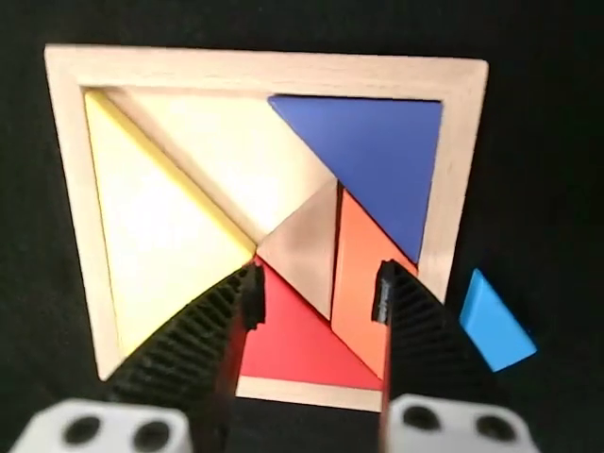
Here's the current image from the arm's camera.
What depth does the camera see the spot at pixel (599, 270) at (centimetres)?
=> around 14.0 cm
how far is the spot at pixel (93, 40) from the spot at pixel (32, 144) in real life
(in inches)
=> around 1.6 in
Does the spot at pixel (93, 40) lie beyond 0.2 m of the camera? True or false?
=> false
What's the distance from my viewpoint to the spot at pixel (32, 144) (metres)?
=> around 0.141 m
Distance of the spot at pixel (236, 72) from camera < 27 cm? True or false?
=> true
